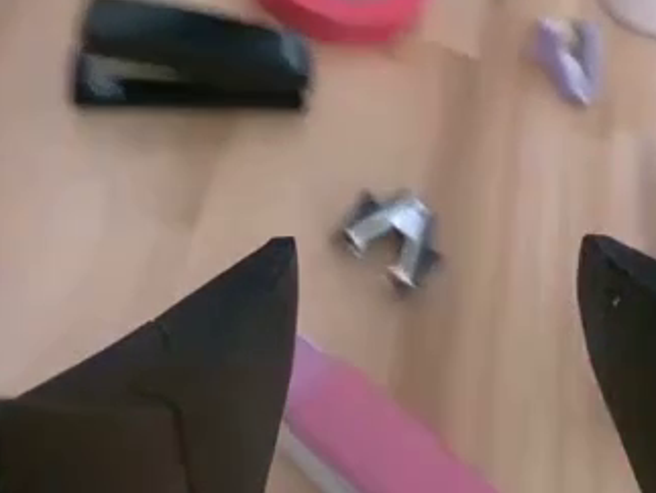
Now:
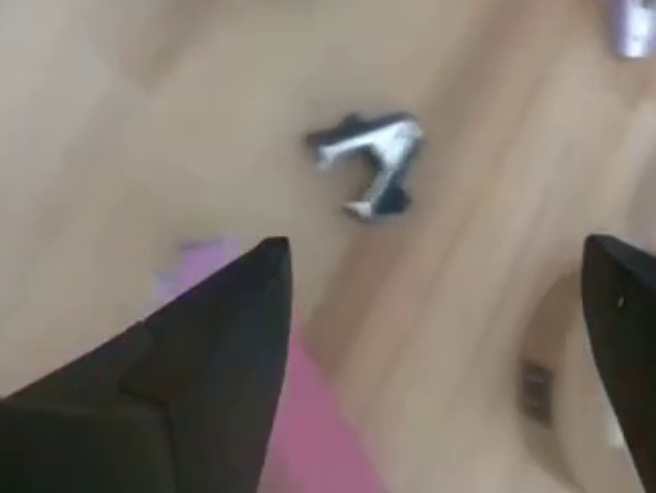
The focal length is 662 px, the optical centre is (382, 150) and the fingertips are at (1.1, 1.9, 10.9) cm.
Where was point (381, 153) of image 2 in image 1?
[404, 232]
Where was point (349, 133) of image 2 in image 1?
[367, 213]
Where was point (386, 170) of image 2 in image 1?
[411, 241]
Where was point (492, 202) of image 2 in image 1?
[518, 244]
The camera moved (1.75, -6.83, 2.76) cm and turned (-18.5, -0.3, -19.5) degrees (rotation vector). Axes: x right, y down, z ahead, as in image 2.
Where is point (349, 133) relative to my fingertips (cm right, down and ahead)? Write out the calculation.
Match in image 1: (367, 213)
Lens distortion: small
With the camera's turn undone = (367, 213) rotated by (18.5, 0.3, 19.5) degrees = (386, -8)
Shift in y = -8 - 133 = -141 px
Pixels from centre = -8 - 150 = -158 px
Depth = (focal length * move down - pixels from centre * move ahead) / shift = (662 * (-6.83) - (-158) * 2.76) / (-141) = (-4521.46 - (-436.08)) / (-141) = -4085.38 / (-141) = 29.0 cm
Right of the camera = (x - centre x) * depth / focal length = (349 - 382) * 29.0 / 662 = -1.4 cm
Down from the camera = (y - centre y) * depth / focal length = (133 - 150) * 29.0 / 662 = -0.7 cm
From the fingertips = (right, down, depth) - fingertips = (-1.4, -0.7, 29.0) - (1.1, 1.9, 10.9) = (-2.5, -2.6, 18.1) cm
If I closed now, would that point be between the fingertips? no
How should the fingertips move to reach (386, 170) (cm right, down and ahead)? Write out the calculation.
Match in image 1: (411, 241)
Lens distortion: small
With the camera's turn undone = (411, 241) rotated by (18.5, 0.3, 19.5) degrees = (419, 35)
Shift in y = 35 - 170 = -135 px
Pixels from centre = 35 - 150 = -115 px
Depth = (focal length * move down - pixels from centre * move ahead) / shift = (662 * (-6.83) - (-115) * 2.76) / (-135) = (-4521.46 - (-317.4)) / (-135) = -4204.06 / (-135) = 31.1 cm
Right of the camera = (x - centre x) * depth / focal length = (386 - 382) * 31.1 / 662 = 0.2 cm
Down from the camera = (y - centre y) * depth / focal length = (170 - 150) * 31.1 / 662 = 0.9 cm
From the fingertips = (right, down, depth) - fingertips = (0.2, 0.9, 31.1) - (1.1, 1.9, 10.9) = (-0.9, -1.0, 20.2) cm
If I closed now, would that point be between the fingertips? no
